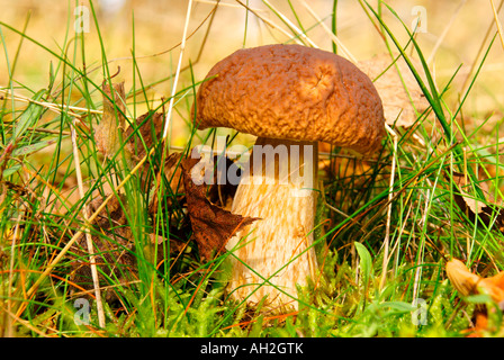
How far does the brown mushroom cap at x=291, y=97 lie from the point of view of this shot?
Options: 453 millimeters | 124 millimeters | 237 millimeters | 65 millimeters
237 millimeters

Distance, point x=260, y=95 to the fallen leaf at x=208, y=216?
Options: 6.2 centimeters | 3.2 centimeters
6.2 centimeters

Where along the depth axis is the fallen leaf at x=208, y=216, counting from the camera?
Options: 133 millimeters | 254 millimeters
254 millimeters

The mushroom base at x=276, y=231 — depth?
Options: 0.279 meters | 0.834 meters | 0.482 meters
0.279 meters

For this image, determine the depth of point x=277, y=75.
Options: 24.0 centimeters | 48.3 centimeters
24.0 centimeters

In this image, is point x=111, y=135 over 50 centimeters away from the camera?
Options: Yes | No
No

